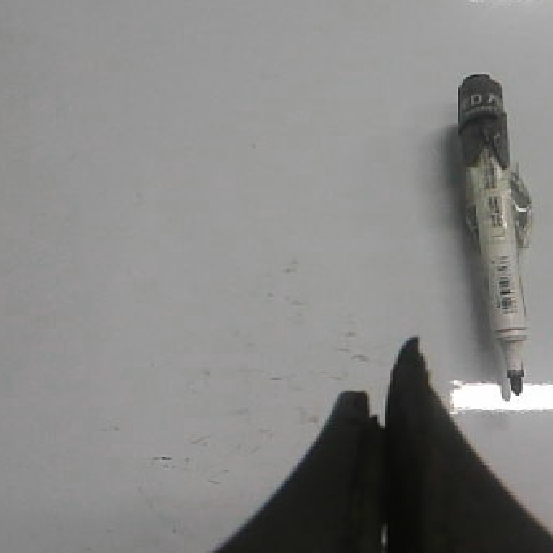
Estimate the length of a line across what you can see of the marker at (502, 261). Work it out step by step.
Real span ≈ 13.4 cm
Edge pixels: (486, 76), (514, 392)
Apparent span = √((514 - 486)² + (392 - 76)²) = 317 px
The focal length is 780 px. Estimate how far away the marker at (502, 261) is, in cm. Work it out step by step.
Depth = focal length × real span / apparent span = 780 × 13.4 / 317 = 33.0 cm
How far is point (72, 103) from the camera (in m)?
0.365
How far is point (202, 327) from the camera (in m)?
0.343
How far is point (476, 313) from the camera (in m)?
0.344
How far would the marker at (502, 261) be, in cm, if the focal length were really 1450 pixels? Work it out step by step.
Depth = focal length × real span / apparent span = 1450 × 13.4 / 317 = 61.3 cm
